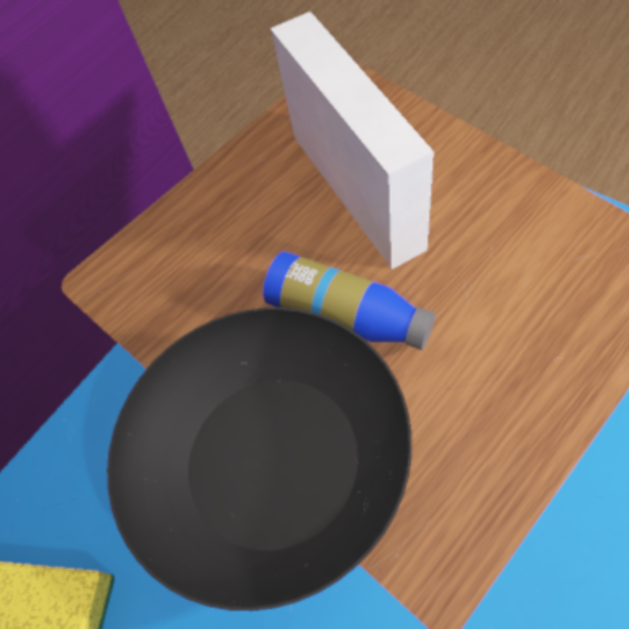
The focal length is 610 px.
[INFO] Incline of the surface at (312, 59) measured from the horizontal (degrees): 1 degree
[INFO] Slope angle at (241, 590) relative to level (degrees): 52 degrees
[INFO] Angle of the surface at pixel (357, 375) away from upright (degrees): 43 degrees
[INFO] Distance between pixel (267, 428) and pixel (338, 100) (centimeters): 24.3 cm
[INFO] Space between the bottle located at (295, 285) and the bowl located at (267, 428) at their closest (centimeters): 1.6 cm
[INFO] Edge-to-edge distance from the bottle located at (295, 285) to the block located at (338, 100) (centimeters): 3.2 cm
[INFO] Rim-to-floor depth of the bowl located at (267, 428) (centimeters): 4.6 cm
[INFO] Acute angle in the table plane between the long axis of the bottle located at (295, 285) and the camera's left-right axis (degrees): 26 degrees
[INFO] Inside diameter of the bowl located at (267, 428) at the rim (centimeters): 19.3 cm
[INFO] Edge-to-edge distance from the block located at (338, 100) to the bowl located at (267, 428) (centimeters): 8.6 cm
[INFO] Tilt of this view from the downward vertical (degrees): 29 degrees
